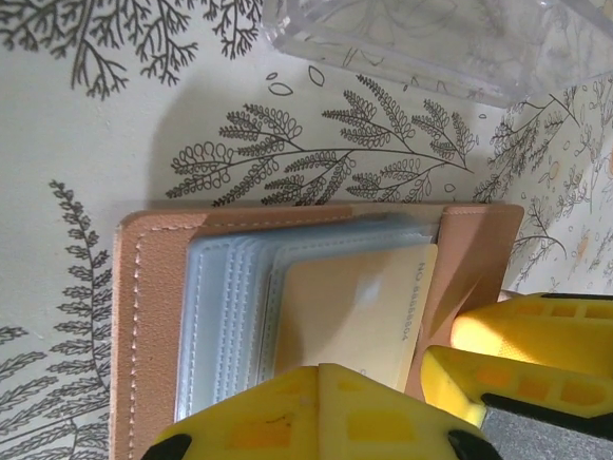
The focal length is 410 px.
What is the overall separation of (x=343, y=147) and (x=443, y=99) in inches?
1.68

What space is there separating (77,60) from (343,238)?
62mm

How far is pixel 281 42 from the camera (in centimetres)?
8.6

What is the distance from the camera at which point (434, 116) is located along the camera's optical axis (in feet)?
0.412

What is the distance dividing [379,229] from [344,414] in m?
0.051

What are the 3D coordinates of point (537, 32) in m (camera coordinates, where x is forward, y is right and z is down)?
(0.146, 0.083, -0.071)

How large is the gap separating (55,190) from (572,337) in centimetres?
15.9

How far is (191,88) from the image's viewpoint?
0.078m

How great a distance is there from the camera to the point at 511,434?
106 millimetres

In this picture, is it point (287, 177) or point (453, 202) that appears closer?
point (287, 177)

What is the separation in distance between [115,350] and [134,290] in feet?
0.043

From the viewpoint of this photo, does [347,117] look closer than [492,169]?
Yes

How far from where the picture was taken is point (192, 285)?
84 mm

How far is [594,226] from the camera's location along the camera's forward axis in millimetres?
262

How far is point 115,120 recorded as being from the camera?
72 mm

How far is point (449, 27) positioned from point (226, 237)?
0.285 feet

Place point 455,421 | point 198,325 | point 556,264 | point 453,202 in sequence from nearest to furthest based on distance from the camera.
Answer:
point 455,421 → point 198,325 → point 453,202 → point 556,264

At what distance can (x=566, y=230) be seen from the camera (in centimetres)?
23.0

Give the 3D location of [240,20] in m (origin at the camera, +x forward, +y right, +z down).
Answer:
(0.080, -0.013, -0.041)

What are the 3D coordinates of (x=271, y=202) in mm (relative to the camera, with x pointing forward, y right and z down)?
(98, -8, -7)

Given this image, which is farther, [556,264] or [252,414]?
[556,264]

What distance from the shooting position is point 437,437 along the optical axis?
6.1 centimetres

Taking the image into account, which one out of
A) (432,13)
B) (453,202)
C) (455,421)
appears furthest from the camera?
(453,202)
